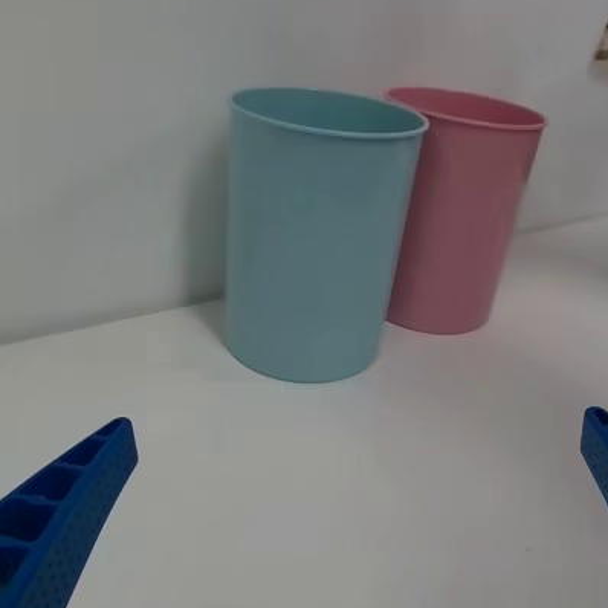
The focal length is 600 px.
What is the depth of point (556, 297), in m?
0.71
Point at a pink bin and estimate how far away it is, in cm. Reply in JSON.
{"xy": [472, 174], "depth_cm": 53.9}
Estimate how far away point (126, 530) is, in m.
0.35
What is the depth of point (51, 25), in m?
0.45
